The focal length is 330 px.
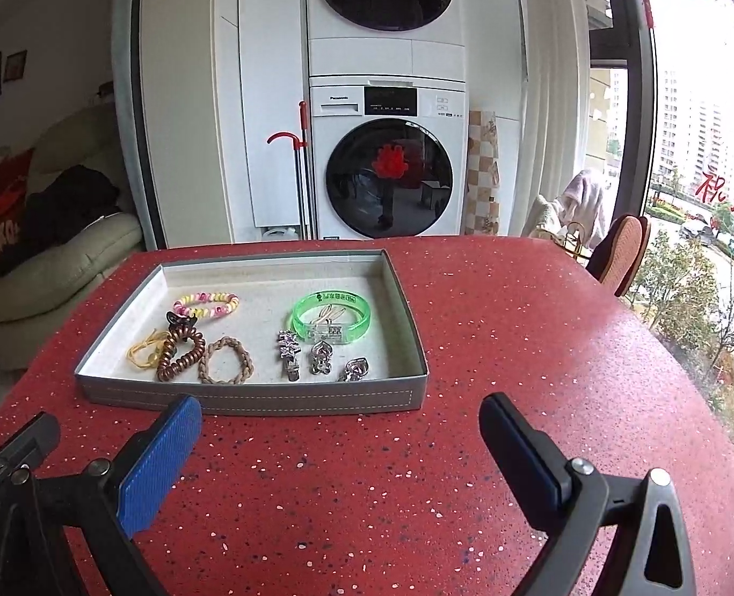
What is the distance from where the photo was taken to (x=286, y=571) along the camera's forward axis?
12.9 centimetres

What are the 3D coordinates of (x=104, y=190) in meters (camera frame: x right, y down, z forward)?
(-1.028, -0.441, 0.955)

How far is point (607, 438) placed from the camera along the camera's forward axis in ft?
0.64

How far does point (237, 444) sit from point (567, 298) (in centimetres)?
39.8

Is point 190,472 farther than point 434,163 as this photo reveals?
No

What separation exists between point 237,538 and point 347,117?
123.1cm

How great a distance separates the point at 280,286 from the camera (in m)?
0.38

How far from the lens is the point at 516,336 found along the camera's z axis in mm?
308

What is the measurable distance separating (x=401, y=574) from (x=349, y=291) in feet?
0.95

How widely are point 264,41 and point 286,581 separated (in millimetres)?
1398

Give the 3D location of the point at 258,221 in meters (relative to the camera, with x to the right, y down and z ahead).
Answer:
(-0.450, -0.324, 1.306)

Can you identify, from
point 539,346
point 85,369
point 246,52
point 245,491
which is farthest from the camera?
point 246,52

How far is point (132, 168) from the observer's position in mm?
843

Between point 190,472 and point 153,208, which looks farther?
point 153,208

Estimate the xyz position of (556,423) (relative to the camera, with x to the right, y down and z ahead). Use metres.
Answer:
(0.151, 0.097, 0.215)

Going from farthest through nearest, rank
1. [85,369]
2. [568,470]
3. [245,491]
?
[85,369], [245,491], [568,470]

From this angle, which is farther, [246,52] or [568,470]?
[246,52]

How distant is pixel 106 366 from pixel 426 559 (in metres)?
0.31

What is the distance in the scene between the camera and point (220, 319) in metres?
0.32

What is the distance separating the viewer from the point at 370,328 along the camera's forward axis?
0.31 metres

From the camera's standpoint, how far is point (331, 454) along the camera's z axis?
20.1cm

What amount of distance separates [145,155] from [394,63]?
0.92 metres

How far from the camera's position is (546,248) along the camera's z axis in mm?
505
